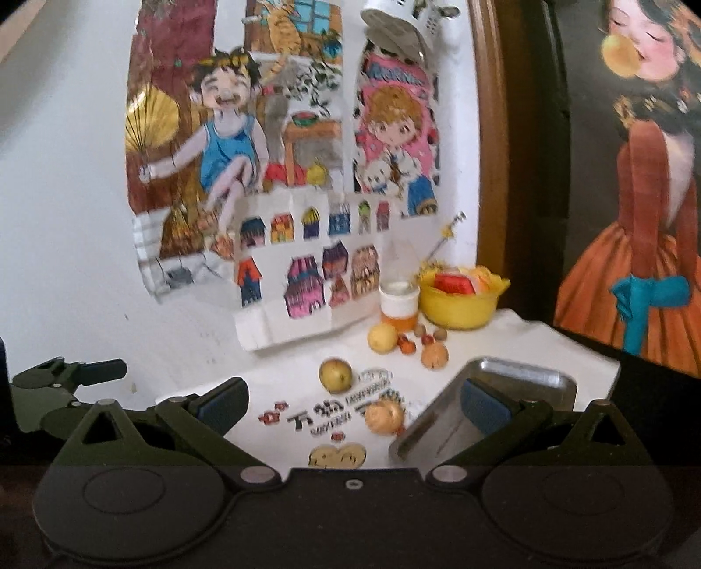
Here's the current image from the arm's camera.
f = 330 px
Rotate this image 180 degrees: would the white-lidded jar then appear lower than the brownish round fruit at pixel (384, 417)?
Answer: yes
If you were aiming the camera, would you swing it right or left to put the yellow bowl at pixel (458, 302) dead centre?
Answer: right
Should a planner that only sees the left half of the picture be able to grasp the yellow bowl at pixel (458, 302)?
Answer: no
